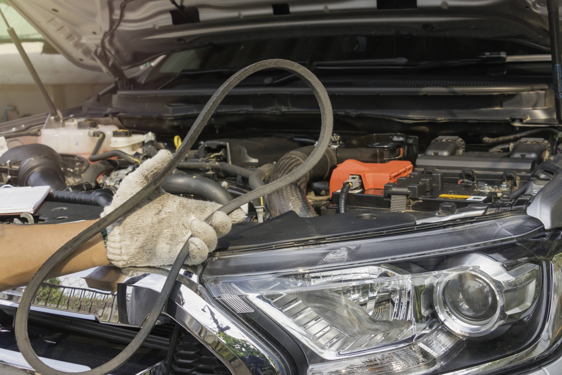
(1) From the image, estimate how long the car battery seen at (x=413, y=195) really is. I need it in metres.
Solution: 0.281 metres.
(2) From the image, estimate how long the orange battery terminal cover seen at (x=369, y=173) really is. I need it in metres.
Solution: 0.154 metres.
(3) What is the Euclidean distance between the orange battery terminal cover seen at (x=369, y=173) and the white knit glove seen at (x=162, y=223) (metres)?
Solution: 0.430 metres.
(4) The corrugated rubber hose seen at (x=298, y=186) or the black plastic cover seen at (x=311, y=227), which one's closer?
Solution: The black plastic cover.
